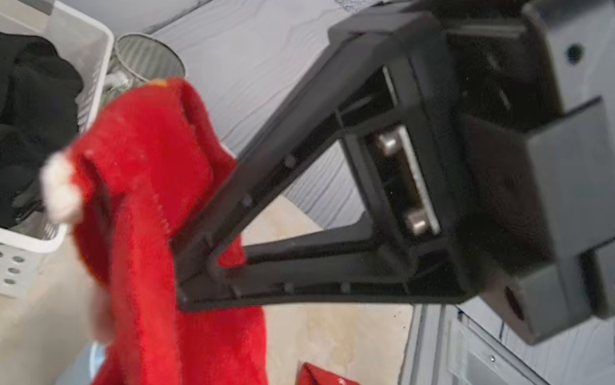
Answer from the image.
The spot at pixel (347, 1) vs the spot at pixel (399, 78), which is nearer the lens?
A) the spot at pixel (347, 1)
B) the spot at pixel (399, 78)
Answer: B) the spot at pixel (399, 78)
which is deeper the spot at pixel (13, 16) or the spot at pixel (488, 229)
A) the spot at pixel (13, 16)
B) the spot at pixel (488, 229)
Answer: A) the spot at pixel (13, 16)
how far away is the spot at pixel (394, 155) from the camera in this shot
A) 27.5 cm
B) 124.5 cm
C) 58.5 cm
D) 12.9 cm
Answer: D) 12.9 cm
What's the depth of the spot at pixel (574, 66) in this frame?
A) 30.4 cm
B) 9.7 cm
C) 17.2 cm
D) 53.9 cm
Answer: B) 9.7 cm
